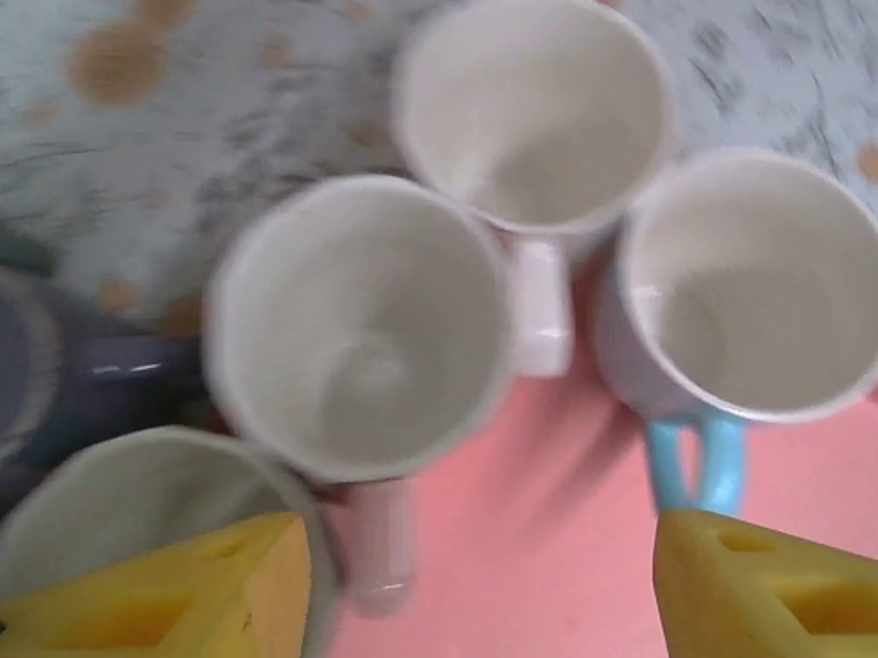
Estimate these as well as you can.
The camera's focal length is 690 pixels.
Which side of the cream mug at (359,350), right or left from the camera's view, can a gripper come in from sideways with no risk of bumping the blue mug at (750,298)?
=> left
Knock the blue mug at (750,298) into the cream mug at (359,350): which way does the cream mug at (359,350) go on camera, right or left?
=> left
